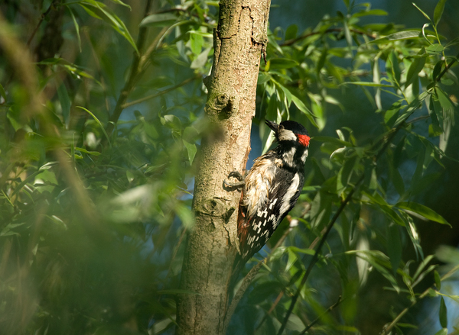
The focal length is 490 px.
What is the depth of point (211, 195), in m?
0.463
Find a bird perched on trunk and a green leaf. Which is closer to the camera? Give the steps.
Bird perched on trunk: pixel (271, 189), depth ≈ 64.7 cm
Green leaf: pixel (422, 211), depth ≈ 51.7 cm
Comparison: 51.7 < 64.7
Closer: green leaf
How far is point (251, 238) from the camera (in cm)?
61.9
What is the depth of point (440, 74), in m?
0.487
